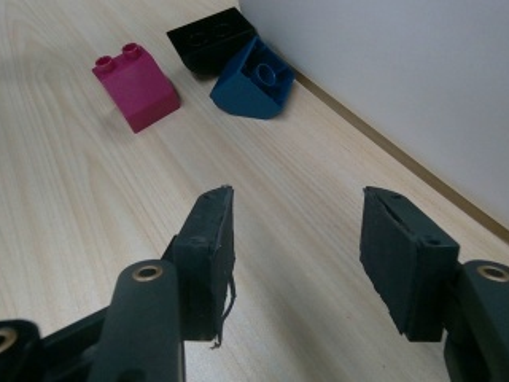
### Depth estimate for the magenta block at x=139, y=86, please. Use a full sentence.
Measured from the camera, the magenta block at x=139, y=86 is 19.2 centimetres away.

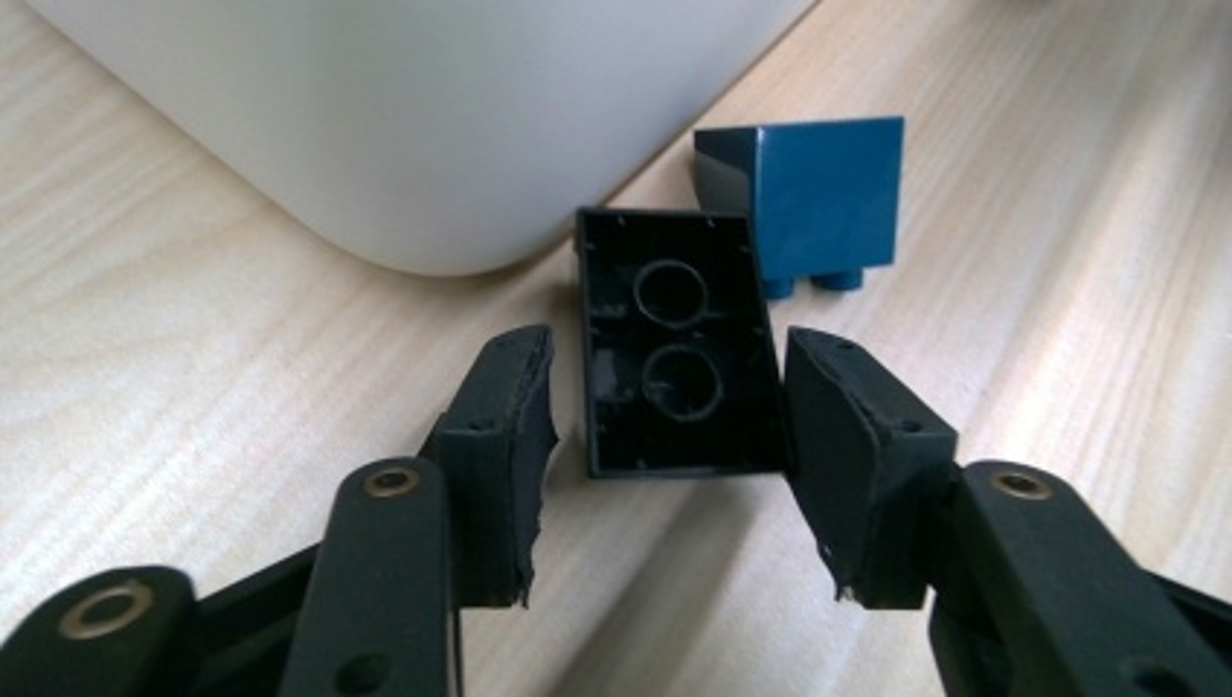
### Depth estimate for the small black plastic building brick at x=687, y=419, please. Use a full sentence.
Measured from the camera, the small black plastic building brick at x=687, y=419 is 8.5 centimetres away.

